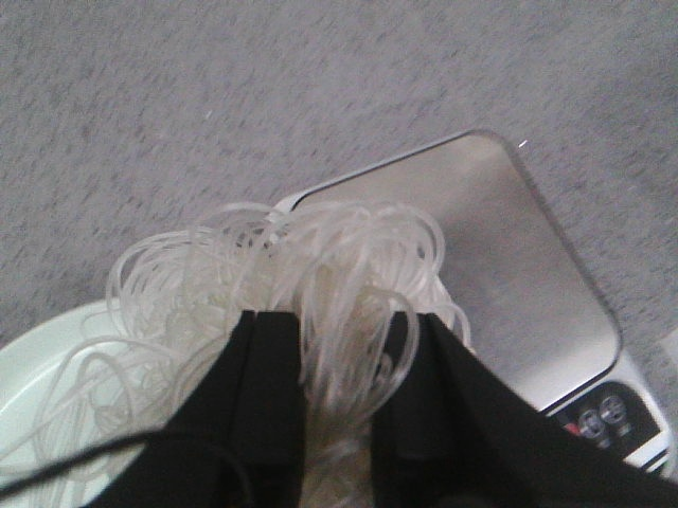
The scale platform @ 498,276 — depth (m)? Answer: Maybe 0.267 m.
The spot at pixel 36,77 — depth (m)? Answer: Maybe 0.306 m.
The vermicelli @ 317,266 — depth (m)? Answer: Maybe 0.122 m.
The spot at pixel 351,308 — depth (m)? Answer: Maybe 0.109 m.
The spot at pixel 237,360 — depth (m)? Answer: Maybe 0.093 m.
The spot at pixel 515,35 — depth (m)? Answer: Maybe 0.404 m.
